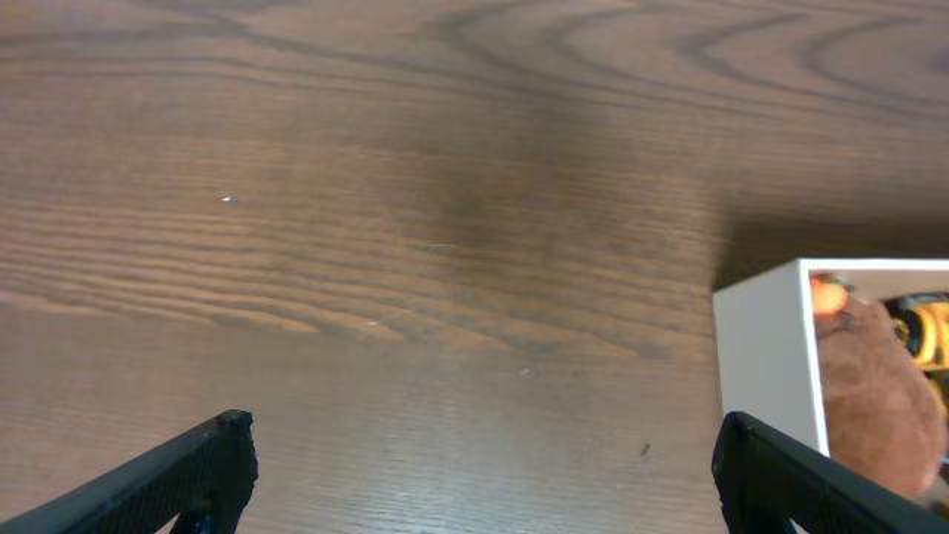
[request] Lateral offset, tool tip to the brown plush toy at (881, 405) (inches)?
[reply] Right 7.6 in.
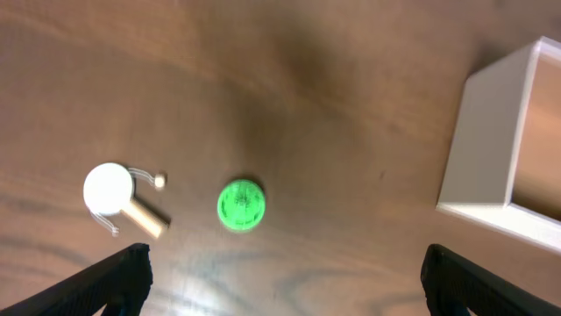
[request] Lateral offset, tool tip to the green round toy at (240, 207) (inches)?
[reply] Left 1.8 in.
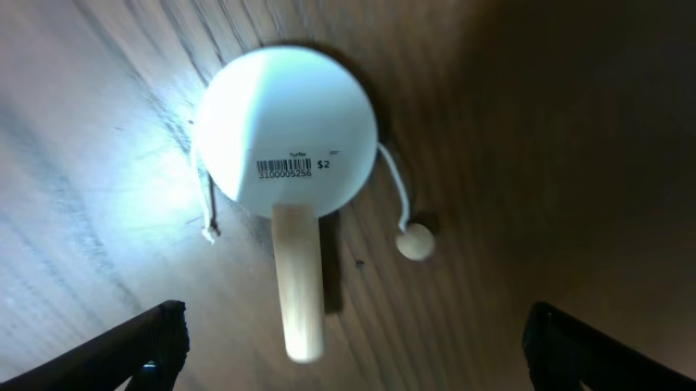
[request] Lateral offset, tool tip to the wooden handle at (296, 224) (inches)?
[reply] Left 0.6 in.
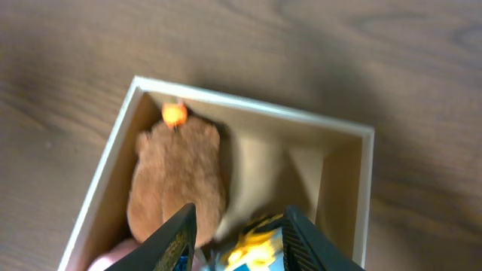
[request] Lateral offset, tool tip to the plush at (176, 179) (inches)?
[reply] Left 1.7 in.
